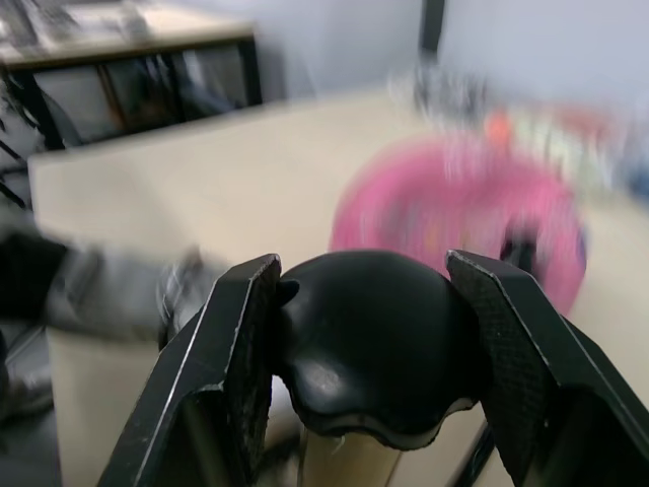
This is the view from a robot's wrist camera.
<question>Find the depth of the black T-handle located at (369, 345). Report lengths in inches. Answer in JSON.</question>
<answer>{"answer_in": 2.8}</answer>
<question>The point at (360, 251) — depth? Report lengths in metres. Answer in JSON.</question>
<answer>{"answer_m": 0.095}</answer>
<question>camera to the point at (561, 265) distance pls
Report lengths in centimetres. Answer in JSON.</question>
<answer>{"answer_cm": 24.7}</answer>
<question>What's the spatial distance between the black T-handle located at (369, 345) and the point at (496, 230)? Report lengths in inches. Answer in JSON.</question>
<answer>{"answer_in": 7.2}</answer>
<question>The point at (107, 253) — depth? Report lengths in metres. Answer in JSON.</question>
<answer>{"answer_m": 0.273}</answer>
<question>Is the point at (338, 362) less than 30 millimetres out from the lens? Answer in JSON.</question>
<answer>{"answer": false}</answer>
